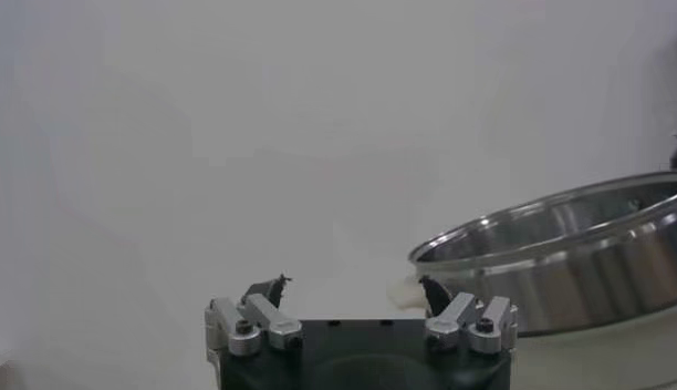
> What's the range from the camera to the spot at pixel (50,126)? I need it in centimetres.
Maybe 61.4 centimetres.
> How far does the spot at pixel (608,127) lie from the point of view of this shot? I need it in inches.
Around 31.2 inches.
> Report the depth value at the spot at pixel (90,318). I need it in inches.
That's 24.4 inches.
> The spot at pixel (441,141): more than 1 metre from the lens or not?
nope
